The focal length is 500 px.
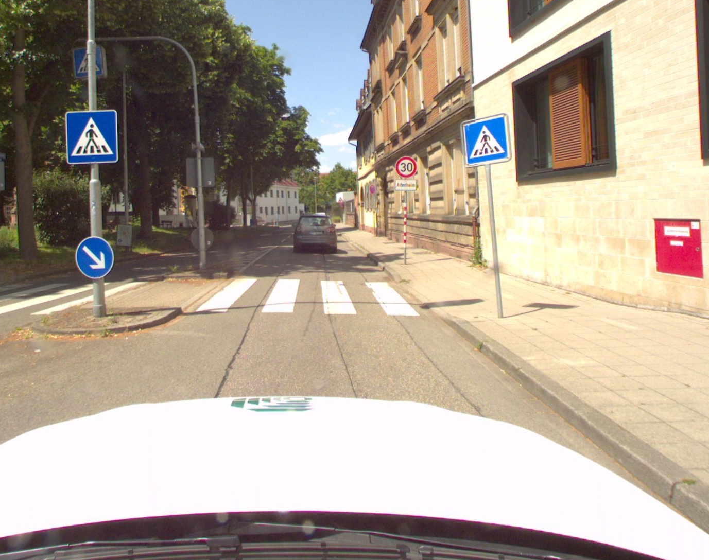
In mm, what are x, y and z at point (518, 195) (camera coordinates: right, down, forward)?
(3306, -1804, 11116)

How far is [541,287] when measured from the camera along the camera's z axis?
33.8 ft

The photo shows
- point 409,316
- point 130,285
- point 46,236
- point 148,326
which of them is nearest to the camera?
point 148,326

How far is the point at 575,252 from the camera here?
944 cm

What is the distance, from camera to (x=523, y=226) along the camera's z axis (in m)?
11.1

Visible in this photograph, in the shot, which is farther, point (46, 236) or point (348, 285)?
point (46, 236)

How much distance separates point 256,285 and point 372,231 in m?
24.0

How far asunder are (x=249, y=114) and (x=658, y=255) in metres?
28.8

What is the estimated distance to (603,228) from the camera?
28.4 ft

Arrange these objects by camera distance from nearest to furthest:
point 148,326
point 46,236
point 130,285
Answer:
point 148,326
point 130,285
point 46,236

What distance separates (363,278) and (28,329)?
7.90 meters

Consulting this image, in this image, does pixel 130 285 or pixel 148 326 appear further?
pixel 130 285

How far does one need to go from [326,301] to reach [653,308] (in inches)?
186

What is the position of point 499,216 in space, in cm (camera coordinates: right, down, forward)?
(317, -148, 1209)

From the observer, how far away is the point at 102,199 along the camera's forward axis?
20.5m

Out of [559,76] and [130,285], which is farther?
[130,285]

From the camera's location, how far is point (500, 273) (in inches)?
483

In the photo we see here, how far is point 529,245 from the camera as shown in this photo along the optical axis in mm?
10961

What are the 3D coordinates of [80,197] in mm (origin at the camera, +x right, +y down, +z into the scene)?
(-11758, -3365, 19423)

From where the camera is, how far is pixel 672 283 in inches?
294

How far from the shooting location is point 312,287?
423 inches

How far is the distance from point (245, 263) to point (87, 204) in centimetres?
906

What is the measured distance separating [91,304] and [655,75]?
30.5 feet
